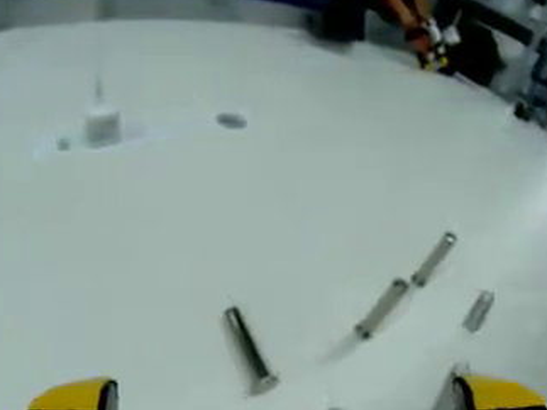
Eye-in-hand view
Taking depth into account, the surface at (x=309, y=354) and the surface at (x=43, y=182) are 10.6 in apart.
Seen from the camera, of the surface at (x=298, y=183) and the surface at (x=43, y=182) the further one is the surface at (x=298, y=183).
Checking the surface at (x=268, y=222) against the surface at (x=309, y=354), the farther from the camera turns out to be the surface at (x=268, y=222).
